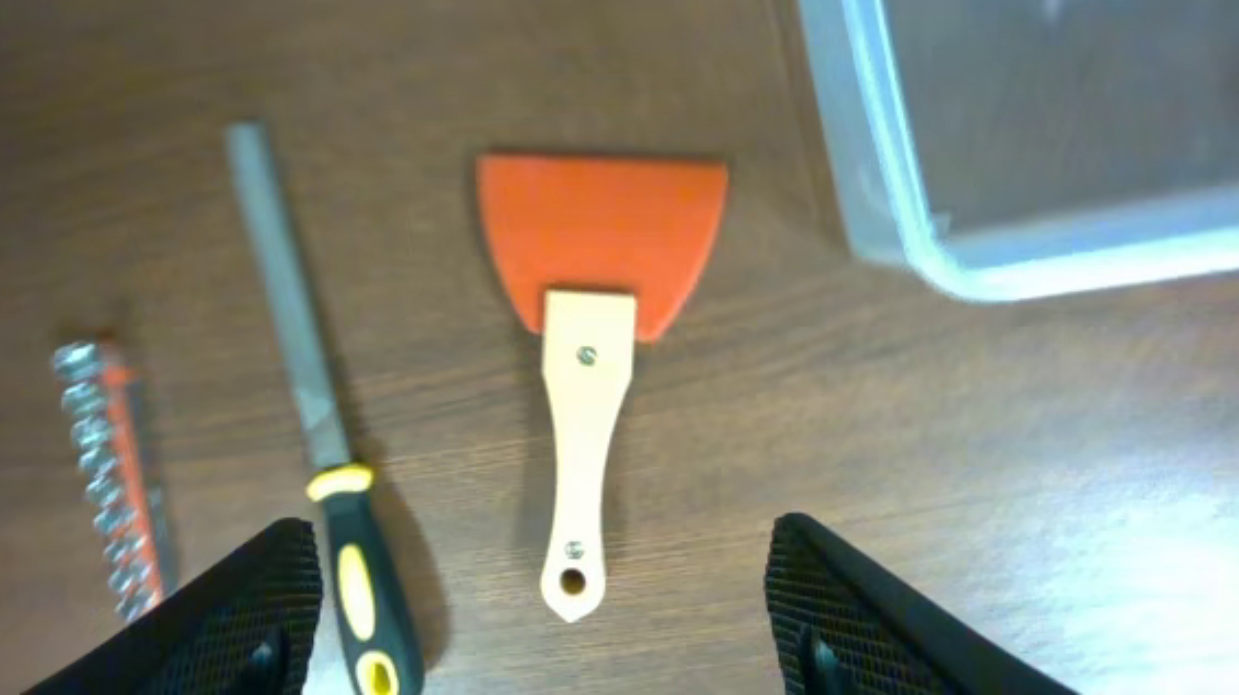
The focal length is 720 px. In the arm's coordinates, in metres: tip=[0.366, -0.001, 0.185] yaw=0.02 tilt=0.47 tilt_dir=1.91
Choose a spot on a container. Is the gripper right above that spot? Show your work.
Container: at (1025, 33)
Going straight down, the gripper lands at: (619, 388)
Error right in the image ≈ 0.147 m
Error up in the image ≈ 0.134 m
Image right, in the arm's axes = (cos(yaw), sin(yaw)) = (cos(0.02), sin(0.02)) = (1.000, 0.020)
Image up, in the arm's axes = (-sin(yaw), cos(yaw)) = (-0.020, 1.000)
Move = error right × image right + error up × image up = 0.147 × (1.000, 0.020) + 0.134 × (-0.020, 1.000) = (0.144, 0.137) m
Goal = tip + move = (0.366, -0.001) + (0.144, 0.137) = (0.510, 0.136) m
Distance to move = √(0.144² + 0.137²) = 0.199 m
Lined up (within 0.02 m)? 0.199 ≥ 0.02, so no
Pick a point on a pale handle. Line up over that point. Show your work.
Pale handle: at (586, 332)
Going straight down, the gripper lands at: (619, 388)
Error right in the image ≈ -0.013 m
Error up in the image ≈ 0.020 m
Image right, in the arm's axes = (cos(yaw), sin(yaw)) = (cos(0.02), sin(0.02)) = (1.000, 0.020)
Image up, in the arm's axes = (-sin(yaw), cos(yaw)) = (-0.020, 1.000)
Move = error right × image right + error up × image up = -0.013 × (1.000, 0.020) + 0.020 × (-0.020, 1.000) = (-0.013, 0.020) m
Goal = tip + move = (0.366, -0.001) + (-0.013, 0.020) = (0.353, 0.019) m
Distance to move = √((-0.013)² + 0.020²) = 0.024 m
Already lined up (within 0.02 m)? 0.024 ≥ 0.02, so no
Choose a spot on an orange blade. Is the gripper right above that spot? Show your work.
Orange blade: at (597, 222)
Going straight down, the gripper lands at: (619, 388)
Error right in the image ≈ -0.010 m
Error up in the image ≈ 0.063 m
Image right, in the arm's axes = (cos(yaw), sin(yaw)) = (cos(0.02), sin(0.02)) = (1.000, 0.020)
Image up, in the arm's axes = (-sin(yaw), cos(yaw)) = (-0.020, 1.000)
Move = error right × image right + error up × image up = -0.010 × (1.000, 0.020) + 0.063 × (-0.020, 1.000) = (-0.011, 0.063) m
Goal = tip + move = (0.366, -0.001) + (-0.011, 0.063) = (0.355, 0.062) m
Distance to move = √((-0.011)² + 0.063²) = 0.064 m
Lined up (within 0.02 m)? 0.064 ≥ 0.02, so no
